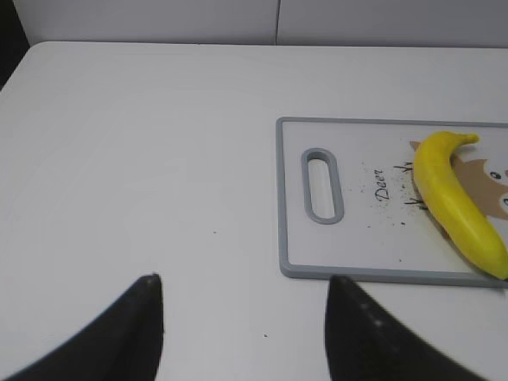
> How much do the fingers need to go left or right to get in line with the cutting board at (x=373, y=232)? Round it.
right: 13 centimeters
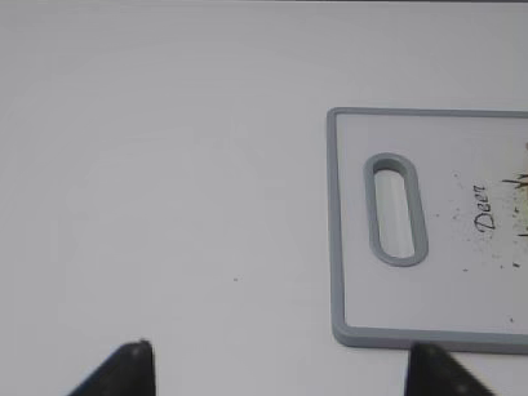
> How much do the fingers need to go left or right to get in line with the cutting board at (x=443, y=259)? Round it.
right: 12 centimeters
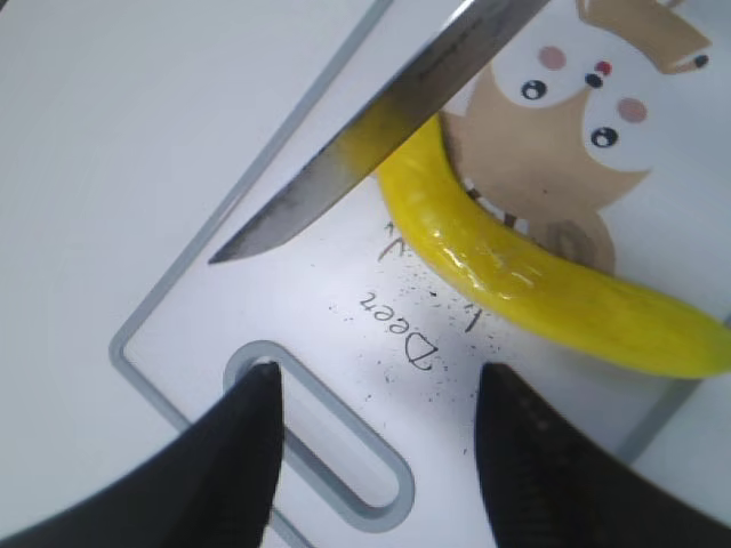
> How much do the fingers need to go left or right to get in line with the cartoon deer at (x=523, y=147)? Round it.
right: 7 centimeters
